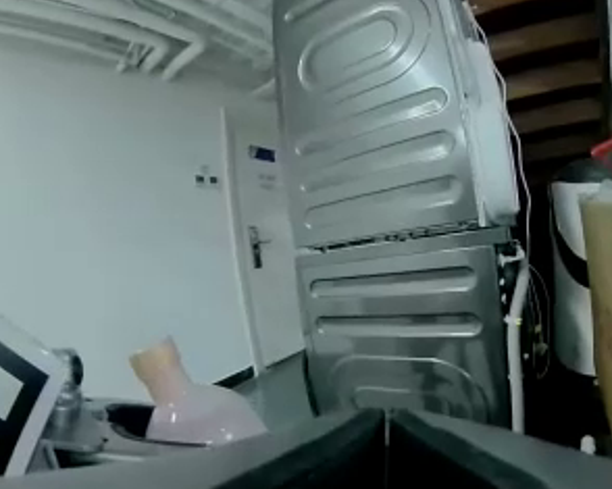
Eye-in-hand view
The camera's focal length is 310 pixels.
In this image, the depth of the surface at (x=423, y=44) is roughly 560 millimeters.
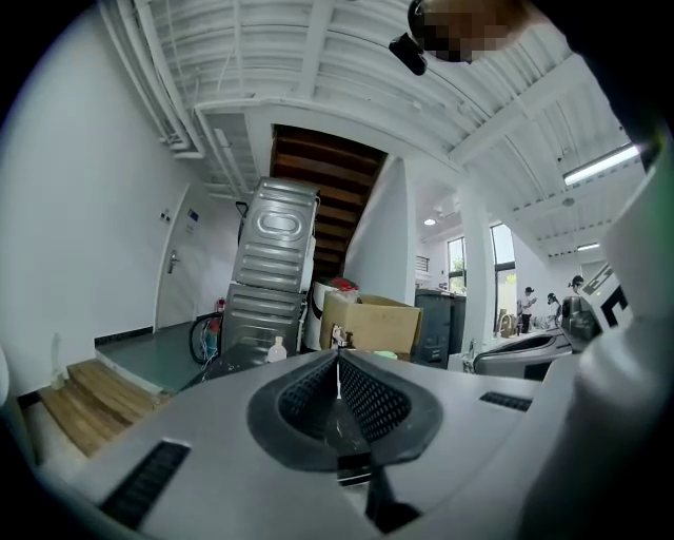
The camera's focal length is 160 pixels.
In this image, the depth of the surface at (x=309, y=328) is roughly 1715 millimeters.
